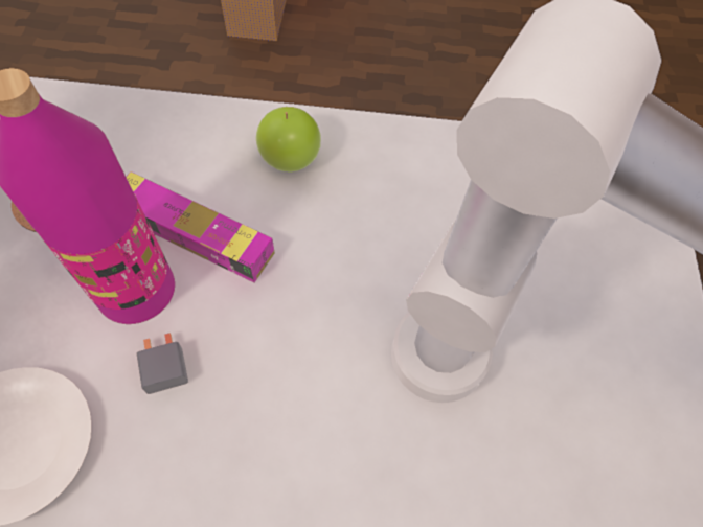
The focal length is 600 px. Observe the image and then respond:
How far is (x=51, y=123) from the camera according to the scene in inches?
17.41

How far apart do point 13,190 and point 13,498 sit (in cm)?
30.0

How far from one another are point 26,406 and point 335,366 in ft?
1.03

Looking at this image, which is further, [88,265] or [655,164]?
[88,265]

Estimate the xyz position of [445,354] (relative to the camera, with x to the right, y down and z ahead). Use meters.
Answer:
(0.089, 0.087, 0.571)

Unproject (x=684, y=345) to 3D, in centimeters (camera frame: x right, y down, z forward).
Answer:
(37.9, 9.4, 67.4)

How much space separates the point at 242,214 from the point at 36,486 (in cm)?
35.7

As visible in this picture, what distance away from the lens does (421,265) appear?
71.5 cm

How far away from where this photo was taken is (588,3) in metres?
0.30

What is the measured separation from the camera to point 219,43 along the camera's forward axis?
2061 millimetres

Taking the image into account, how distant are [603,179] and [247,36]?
6.517 feet

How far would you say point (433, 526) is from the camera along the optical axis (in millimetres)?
575

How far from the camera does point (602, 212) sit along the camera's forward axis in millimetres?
760

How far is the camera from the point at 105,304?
24.58 inches

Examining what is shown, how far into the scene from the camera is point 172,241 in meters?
0.71

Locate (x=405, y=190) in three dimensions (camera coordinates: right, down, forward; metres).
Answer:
(0.069, -0.093, 0.767)

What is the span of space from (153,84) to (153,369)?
1571mm

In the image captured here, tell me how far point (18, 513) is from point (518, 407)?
0.49 meters

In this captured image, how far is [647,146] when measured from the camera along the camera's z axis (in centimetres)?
30.6
